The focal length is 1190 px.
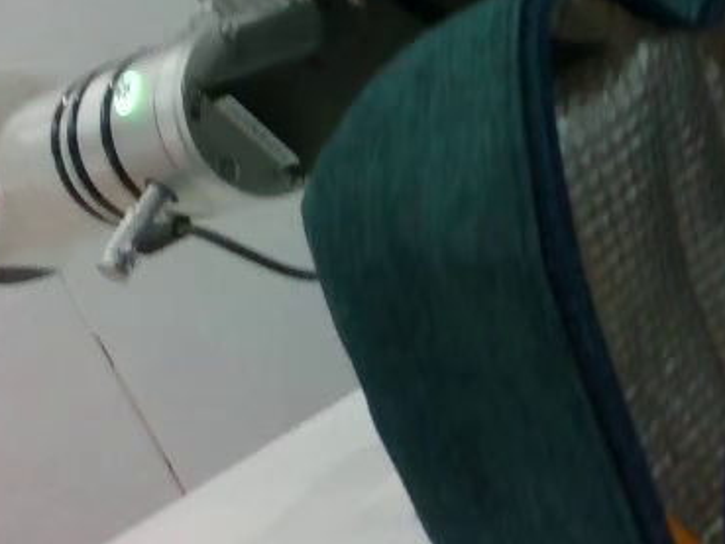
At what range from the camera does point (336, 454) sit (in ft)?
2.364

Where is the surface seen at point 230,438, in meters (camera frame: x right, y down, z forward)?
(-0.168, 0.213, 1.553)

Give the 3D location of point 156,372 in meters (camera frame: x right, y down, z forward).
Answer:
(-0.258, 0.125, 1.523)

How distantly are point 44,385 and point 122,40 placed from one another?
43.4cm

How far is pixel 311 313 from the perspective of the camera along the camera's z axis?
60.95 inches

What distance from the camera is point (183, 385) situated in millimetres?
1531

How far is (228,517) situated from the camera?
2.315ft

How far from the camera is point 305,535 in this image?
62.7cm

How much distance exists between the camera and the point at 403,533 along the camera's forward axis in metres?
0.572

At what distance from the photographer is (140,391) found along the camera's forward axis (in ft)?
4.993

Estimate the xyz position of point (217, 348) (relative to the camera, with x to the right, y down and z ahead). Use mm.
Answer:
(-184, 97, 1532)

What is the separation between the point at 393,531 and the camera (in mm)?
581

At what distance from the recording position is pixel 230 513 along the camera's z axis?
711 mm

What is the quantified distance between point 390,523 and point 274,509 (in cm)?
11.2
